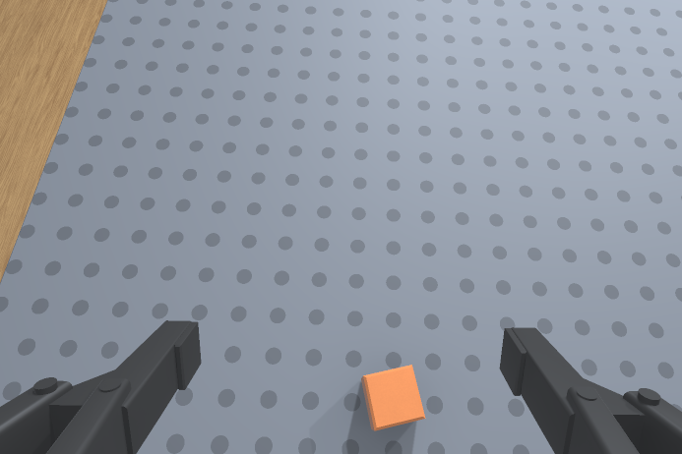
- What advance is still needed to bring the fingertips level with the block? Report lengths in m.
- 0.065 metres
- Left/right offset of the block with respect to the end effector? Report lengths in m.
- 0.020 metres right
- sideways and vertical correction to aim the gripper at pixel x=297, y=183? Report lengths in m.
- 0.039 metres left / 0.023 metres up
